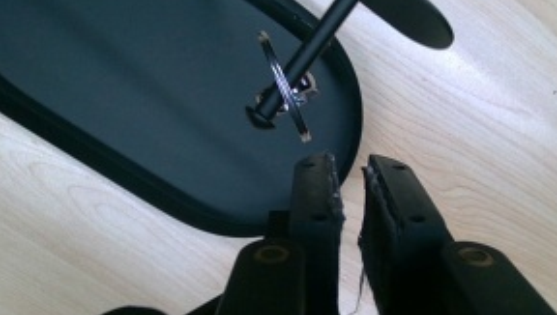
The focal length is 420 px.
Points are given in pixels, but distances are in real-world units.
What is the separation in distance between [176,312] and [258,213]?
9.5cm

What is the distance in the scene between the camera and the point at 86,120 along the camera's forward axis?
0.296 metres

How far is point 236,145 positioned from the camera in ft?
0.961

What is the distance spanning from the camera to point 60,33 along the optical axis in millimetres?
291

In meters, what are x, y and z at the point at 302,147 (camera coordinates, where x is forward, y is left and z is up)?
(0.292, -0.017, 0.006)

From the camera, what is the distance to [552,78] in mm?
283

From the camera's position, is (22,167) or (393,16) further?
(22,167)

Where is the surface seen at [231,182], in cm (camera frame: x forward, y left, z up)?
(29.5, 3.2, -1.8)

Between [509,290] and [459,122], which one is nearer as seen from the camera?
[509,290]

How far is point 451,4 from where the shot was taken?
0.922 ft

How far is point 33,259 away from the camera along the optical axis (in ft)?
1.007

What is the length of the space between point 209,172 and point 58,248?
0.392 ft

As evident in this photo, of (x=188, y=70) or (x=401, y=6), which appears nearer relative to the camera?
(x=401, y=6)

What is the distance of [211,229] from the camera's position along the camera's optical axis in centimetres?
29.5

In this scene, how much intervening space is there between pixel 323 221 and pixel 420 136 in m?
0.231

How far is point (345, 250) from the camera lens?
0.981 feet

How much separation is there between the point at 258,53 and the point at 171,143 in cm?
8.5
